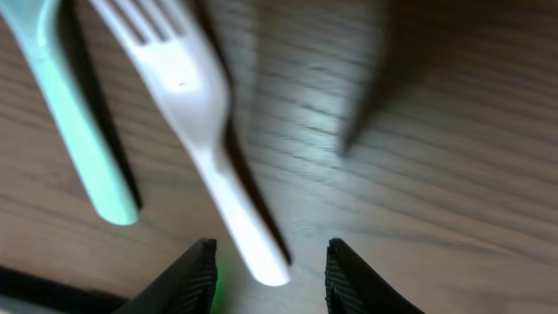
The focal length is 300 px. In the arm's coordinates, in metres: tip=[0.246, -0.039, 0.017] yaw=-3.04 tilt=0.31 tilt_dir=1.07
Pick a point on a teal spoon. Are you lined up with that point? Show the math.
Teal spoon: at (27, 1)
Spot straight below the gripper: (276, 184)
Gap right in the image: about -0.070 m
Gap up in the image: about 0.065 m
Image right, in the arm's axes = (cos(yaw), sin(yaw)) = (cos(-3.04), sin(-3.04)) = (-0.995, -0.101)
Image up, in the arm's axes = (-sin(yaw), cos(yaw)) = (0.101, -0.995)
Move = gap right * image right + gap up * image up = -0.070 * (-0.995, -0.101) + 0.065 * (0.101, -0.995) = (0.076, -0.058) m
Target = tip + move = (0.246, -0.039) + (0.076, -0.058) = (0.322, -0.097) m
Length of the move = sqrt(0.076^2 + (-0.058)^2) = 0.096 m
Lined up (within 0.02 m)? 0.096 >= 0.02, so no
